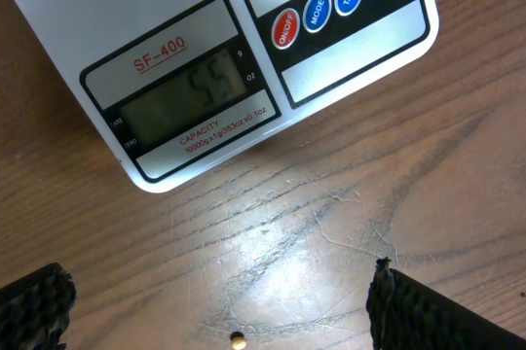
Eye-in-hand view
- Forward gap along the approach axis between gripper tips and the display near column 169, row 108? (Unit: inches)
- Something like 2.5 in.
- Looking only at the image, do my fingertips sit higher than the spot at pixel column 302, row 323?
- Yes.
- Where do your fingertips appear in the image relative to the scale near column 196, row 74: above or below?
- The fingertips appear below the scale near column 196, row 74 in the image.
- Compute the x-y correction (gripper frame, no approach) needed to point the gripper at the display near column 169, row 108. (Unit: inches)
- Go 0.9 in to the left and 1.5 in up.
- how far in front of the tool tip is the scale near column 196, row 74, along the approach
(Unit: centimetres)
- The scale near column 196, row 74 is 6.6 cm ahead.
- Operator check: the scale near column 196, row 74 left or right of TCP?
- Left for the scale near column 196, row 74.
